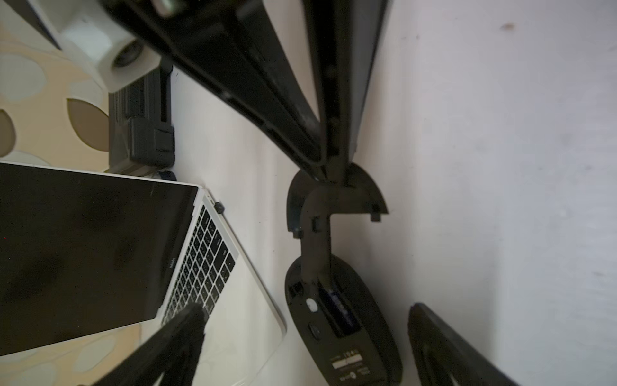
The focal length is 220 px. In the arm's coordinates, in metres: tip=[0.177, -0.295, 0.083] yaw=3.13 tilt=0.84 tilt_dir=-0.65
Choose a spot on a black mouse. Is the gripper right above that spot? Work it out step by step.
Black mouse: at (336, 317)
Going straight down, the gripper lands at: (377, 269)
Error right in the picture ≈ -0.014 m
Error up in the picture ≈ -0.025 m
Picture right, in the arm's axes = (cos(yaw), sin(yaw)) = (cos(3.13), sin(3.13)) = (-1.000, 0.012)
Picture up, in the arm's axes = (-sin(yaw), cos(yaw)) = (-0.012, -1.000)
Move = error right × picture right + error up × picture up = -0.014 × (-1.000, 0.012) + (-0.025) × (-0.012, -1.000) = (0.014, 0.025) m
New position = tip + move = (0.177, -0.295) + (0.014, 0.025) = (0.191, -0.270) m
Distance to move = √(0.014² + 0.025²) = 0.029 m
Lined up (within 0.02 m)? 0.029 ≥ 0.02, so no
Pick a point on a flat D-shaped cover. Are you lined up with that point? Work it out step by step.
Flat D-shaped cover: at (336, 200)
Going straight down, the gripper lands at: (377, 269)
Error right in the picture ≈ 0.003 m
Error up in the picture ≈ 0.046 m
Picture right, in the arm's axes = (cos(yaw), sin(yaw)) = (cos(3.13), sin(3.13)) = (-1.000, 0.012)
Picture up, in the arm's axes = (-sin(yaw), cos(yaw)) = (-0.012, -1.000)
Move = error right × picture right + error up × picture up = 0.003 × (-1.000, 0.012) + 0.046 × (-0.012, -1.000) = (-0.004, -0.046) m
New position = tip + move = (0.177, -0.295) + (-0.004, -0.046) = (0.173, -0.341) m
Distance to move = √((-0.004)² + (-0.046)²) = 0.046 m
Lined up (within 0.02 m)? 0.046 ≥ 0.02, so no
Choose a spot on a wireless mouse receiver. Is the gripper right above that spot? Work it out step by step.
Wireless mouse receiver: at (219, 206)
Going straight down, the gripper lands at: (377, 269)
Error right in the picture ≈ -0.197 m
Error up in the picture ≈ 0.032 m
Picture right, in the arm's axes = (cos(yaw), sin(yaw)) = (cos(3.13), sin(3.13)) = (-1.000, 0.012)
Picture up, in the arm's axes = (-sin(yaw), cos(yaw)) = (-0.012, -1.000)
Move = error right × picture right + error up × picture up = -0.197 × (-1.000, 0.012) + 0.032 × (-0.012, -1.000) = (0.197, -0.034) m
New position = tip + move = (0.177, -0.295) + (0.197, -0.034) = (0.374, -0.329) m
Distance to move = √(0.197² + (-0.034)²) = 0.200 m
Lined up (within 0.02 m)? 0.200 ≥ 0.02, so no
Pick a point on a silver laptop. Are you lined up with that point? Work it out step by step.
Silver laptop: at (233, 317)
Going straight down, the gripper lands at: (377, 269)
Error right in the picture ≈ -0.170 m
Error up in the picture ≈ -0.089 m
Picture right, in the arm's axes = (cos(yaw), sin(yaw)) = (cos(3.13), sin(3.13)) = (-1.000, 0.012)
Picture up, in the arm's axes = (-sin(yaw), cos(yaw)) = (-0.012, -1.000)
Move = error right × picture right + error up × picture up = -0.170 × (-1.000, 0.012) + (-0.089) × (-0.012, -1.000) = (0.171, 0.087) m
New position = tip + move = (0.177, -0.295) + (0.171, 0.087) = (0.348, -0.208) m
Distance to move = √(0.171² + 0.087²) = 0.192 m
Lined up (within 0.02 m)? 0.192 ≥ 0.02, so no
